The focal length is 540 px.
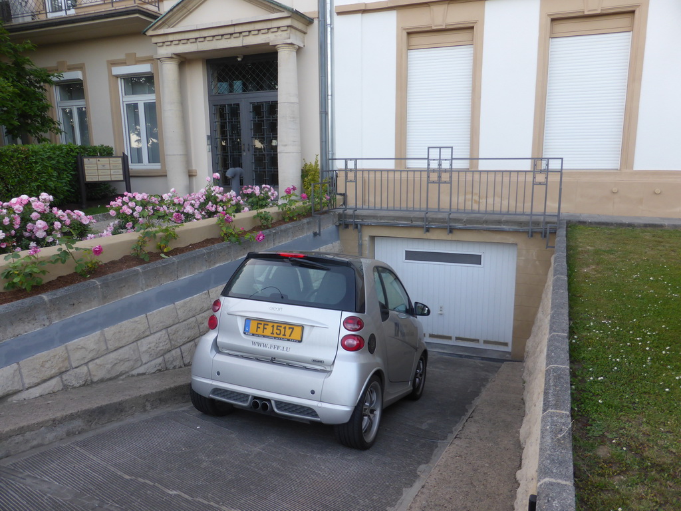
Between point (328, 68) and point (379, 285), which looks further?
point (328, 68)

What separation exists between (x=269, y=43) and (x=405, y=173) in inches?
158

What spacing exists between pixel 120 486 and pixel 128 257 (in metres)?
3.05

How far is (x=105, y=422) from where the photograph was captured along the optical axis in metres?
4.25

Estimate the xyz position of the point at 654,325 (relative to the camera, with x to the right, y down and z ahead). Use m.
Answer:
(2.69, 0.60, 4.59)

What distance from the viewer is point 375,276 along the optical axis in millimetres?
4840

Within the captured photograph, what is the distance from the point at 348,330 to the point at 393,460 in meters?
1.07

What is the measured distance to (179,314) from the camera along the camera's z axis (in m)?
5.97

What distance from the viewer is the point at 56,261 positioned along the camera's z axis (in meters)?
4.89

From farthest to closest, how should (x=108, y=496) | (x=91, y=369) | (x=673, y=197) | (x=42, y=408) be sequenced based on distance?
(x=673, y=197)
(x=91, y=369)
(x=42, y=408)
(x=108, y=496)

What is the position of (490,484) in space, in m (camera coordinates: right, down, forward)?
(1.00, 1.52, 3.58)

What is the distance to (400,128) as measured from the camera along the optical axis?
38.0 feet

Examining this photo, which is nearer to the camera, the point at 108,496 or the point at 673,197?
the point at 108,496

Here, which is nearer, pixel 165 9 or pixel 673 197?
pixel 673 197

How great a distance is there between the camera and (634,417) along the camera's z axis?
305 cm

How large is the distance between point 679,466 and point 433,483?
1.55m

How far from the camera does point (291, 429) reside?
4637 millimetres

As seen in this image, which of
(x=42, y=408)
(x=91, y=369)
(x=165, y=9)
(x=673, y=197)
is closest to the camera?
(x=42, y=408)

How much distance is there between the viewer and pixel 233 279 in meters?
4.73

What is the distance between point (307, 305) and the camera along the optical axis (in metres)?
4.33

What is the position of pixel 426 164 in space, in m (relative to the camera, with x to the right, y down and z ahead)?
(1.89, -1.99, 11.73)

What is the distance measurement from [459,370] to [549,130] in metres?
5.39

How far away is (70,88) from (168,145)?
14.7ft
